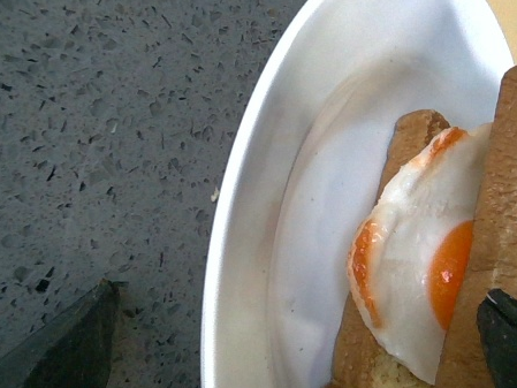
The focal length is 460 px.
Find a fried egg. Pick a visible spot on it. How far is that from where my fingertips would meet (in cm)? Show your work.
Where the fingertips would meet: at (290, 303), depth: about 10.2 cm
Fried egg: at (405, 271), depth: about 13.9 cm
Forward = object depth - fingertip depth = 13.9 - 10.2 = 3.7 cm
Right of the fingertips: about 3.8 cm
Down from the fingertips: about -0.2 cm
Straight-line distance = sqrt(forward^2 + right^2 + down^2) = sqrt(3.7^2 + 3.8^2 + (-0.2)^2) = 5.3 cm
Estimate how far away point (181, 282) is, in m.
0.113
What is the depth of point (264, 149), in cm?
9.3
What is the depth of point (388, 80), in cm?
14.8
